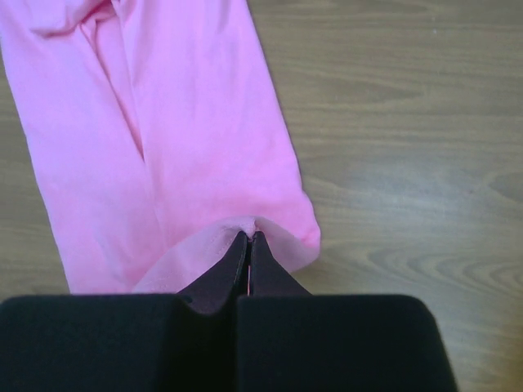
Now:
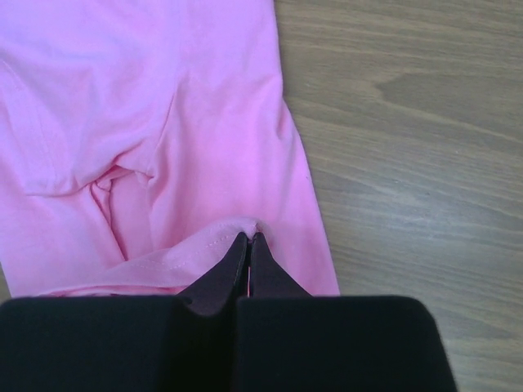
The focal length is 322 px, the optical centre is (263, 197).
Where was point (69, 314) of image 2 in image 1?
on the gripper
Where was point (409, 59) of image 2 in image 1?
out of view
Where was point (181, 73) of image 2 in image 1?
out of view
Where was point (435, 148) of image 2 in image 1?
out of view
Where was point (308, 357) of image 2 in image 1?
on the gripper
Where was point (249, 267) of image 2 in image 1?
on the gripper
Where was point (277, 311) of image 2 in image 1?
on the gripper
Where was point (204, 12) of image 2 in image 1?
out of view
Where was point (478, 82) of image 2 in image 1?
out of view
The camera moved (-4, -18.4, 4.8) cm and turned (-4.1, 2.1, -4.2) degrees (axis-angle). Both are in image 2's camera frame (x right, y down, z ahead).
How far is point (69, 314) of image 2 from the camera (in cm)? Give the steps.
Match in image 1: it moves with the camera, so can't triangulate
Estimated depth ≈ 3.3 cm
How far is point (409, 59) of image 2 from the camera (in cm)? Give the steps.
Match in image 1: out of view, so can't triangulate
Estimated depth ≈ 21.7 cm
